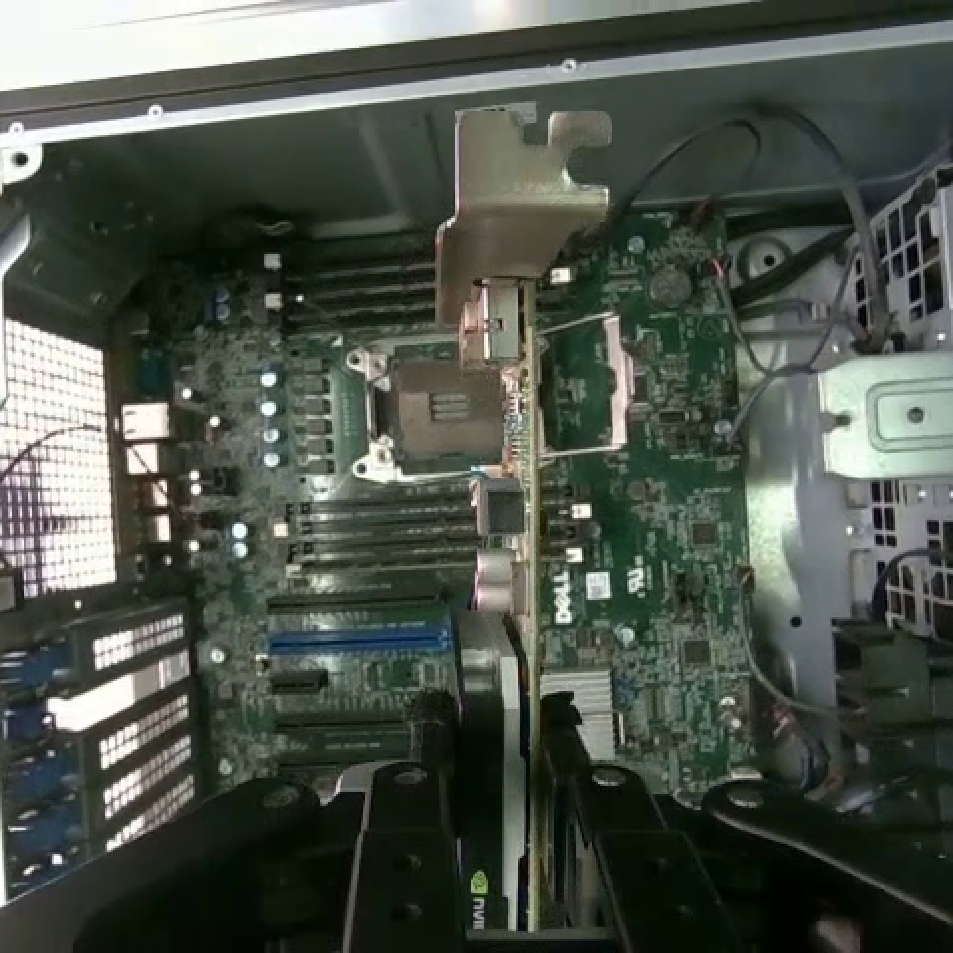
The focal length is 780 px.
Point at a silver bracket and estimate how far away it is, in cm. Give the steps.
Pixel: (906, 415)
Endpoints: (931, 352), (940, 474)
Span in the image = √((940 - 931)² + (474 - 352)²) = 122 px
Real span ≈ 4.8 cm
Depth = focal length · real span / span in the image = 780 · 4.8 / 122 = 30.7 cm
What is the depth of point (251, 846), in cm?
9.0
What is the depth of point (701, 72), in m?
0.261
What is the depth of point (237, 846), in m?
0.089
